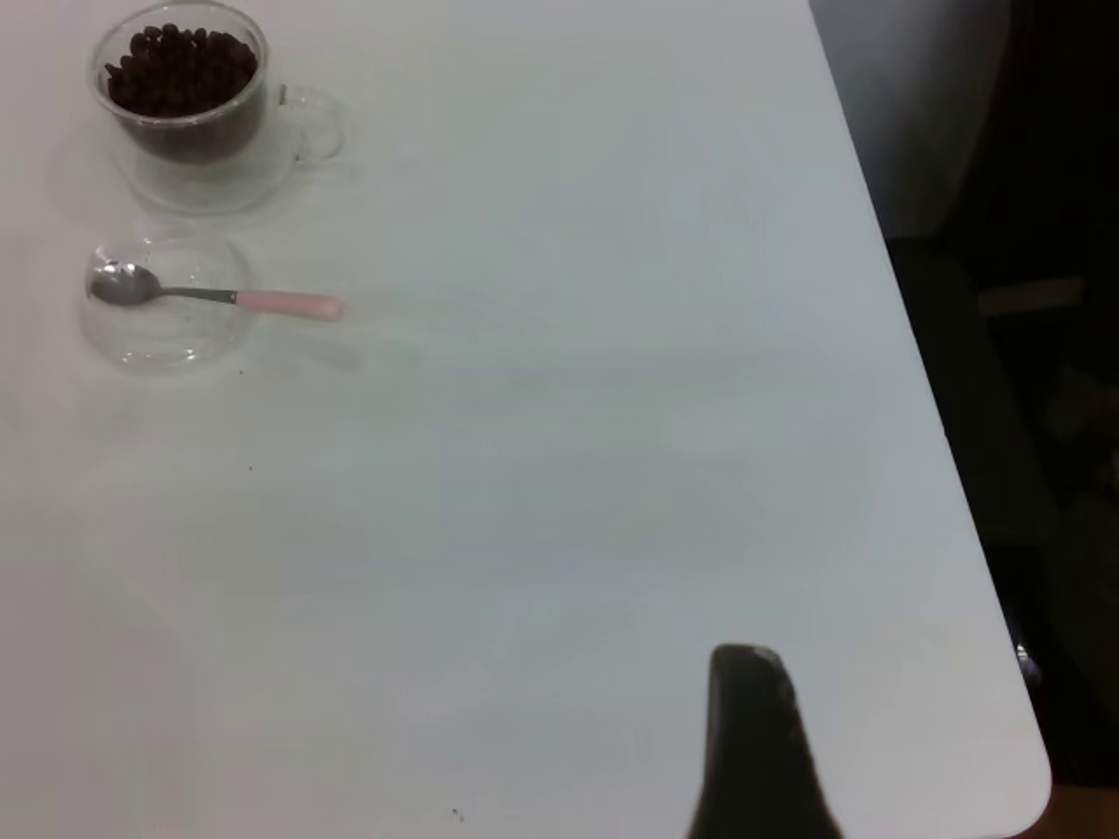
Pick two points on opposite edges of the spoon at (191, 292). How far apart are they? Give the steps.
True span ≈ 13.1 cm
Endpoints: (87, 279), (341, 311)
Span in the image = √((341 − 87)² + (311 − 279)²) = 256 px
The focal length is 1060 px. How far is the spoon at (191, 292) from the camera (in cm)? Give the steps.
Distance = focal length × true span / span in the image = 1060 × 13.1 / 256 = 54.2 cm
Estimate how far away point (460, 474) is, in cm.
50.8
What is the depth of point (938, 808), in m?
0.443
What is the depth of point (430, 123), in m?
0.615
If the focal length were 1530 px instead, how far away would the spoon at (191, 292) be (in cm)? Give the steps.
Distance = focal length × true span / span in the image = 1530 × 13.1 / 256 = 78.3 cm
